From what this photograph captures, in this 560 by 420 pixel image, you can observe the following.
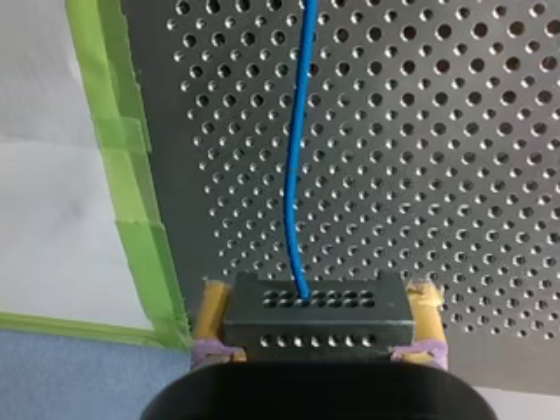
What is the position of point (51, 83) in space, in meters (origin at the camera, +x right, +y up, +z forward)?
(-0.165, 0.092, 0.397)

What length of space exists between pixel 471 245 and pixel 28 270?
0.40 metres

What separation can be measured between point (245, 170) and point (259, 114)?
4.7 centimetres

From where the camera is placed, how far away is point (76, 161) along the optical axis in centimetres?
42.9

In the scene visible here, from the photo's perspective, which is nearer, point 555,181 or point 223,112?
point 555,181

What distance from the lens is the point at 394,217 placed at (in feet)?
1.26

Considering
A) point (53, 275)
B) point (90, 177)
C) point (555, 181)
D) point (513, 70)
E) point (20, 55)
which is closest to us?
point (513, 70)

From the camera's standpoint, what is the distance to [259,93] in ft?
1.16

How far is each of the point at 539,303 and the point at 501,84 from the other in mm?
177

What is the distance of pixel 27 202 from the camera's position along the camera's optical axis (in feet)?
1.54

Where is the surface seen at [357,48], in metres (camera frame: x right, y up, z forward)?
(0.048, 0.099, 0.324)

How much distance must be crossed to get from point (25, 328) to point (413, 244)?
0.42 metres

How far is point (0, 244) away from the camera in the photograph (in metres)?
0.51

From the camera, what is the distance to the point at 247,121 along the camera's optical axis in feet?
1.21

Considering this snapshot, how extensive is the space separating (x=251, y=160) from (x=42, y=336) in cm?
34.4

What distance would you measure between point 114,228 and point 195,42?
18.2cm

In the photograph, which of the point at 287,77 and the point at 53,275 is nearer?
the point at 287,77

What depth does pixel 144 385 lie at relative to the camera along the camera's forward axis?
572 millimetres

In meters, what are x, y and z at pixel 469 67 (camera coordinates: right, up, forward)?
(0.113, 0.085, 0.312)

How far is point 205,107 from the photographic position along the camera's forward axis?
37.0 cm

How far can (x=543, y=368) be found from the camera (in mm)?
414

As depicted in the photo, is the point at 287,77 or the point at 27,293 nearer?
the point at 287,77

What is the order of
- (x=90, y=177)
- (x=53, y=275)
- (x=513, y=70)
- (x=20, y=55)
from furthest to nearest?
(x=53, y=275)
(x=90, y=177)
(x=20, y=55)
(x=513, y=70)
